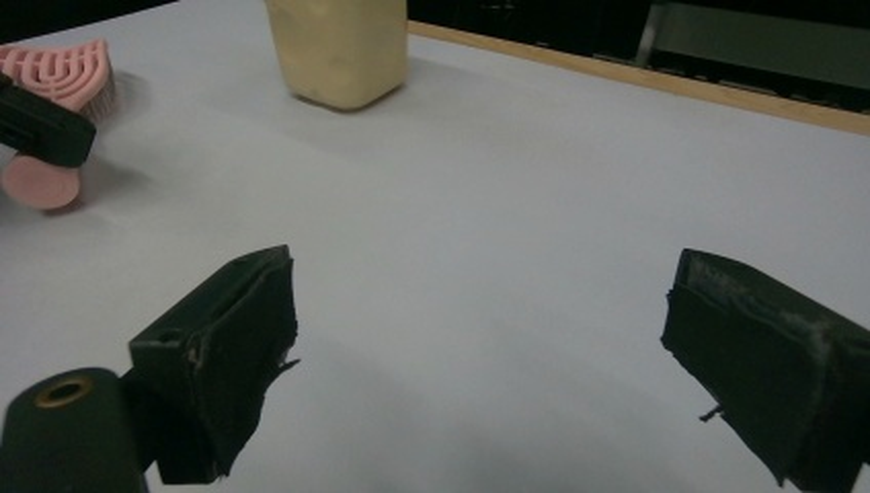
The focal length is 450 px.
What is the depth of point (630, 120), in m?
0.34
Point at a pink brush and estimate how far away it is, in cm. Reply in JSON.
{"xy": [56, 64], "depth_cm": 33.0}
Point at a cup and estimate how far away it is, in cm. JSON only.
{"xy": [339, 48], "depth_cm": 30.6}
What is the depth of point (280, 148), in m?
0.31
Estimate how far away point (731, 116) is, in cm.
34.2
